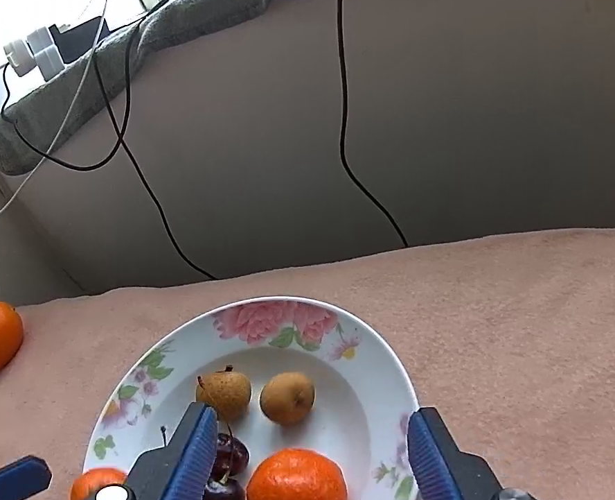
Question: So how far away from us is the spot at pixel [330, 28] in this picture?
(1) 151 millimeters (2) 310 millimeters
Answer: 2

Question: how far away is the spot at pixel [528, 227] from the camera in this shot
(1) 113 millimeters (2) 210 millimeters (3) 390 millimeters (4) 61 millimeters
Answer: 3

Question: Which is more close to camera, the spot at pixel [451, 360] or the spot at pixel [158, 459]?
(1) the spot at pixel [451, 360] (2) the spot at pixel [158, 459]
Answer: 2

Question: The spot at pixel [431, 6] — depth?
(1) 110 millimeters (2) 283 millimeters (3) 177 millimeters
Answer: 2

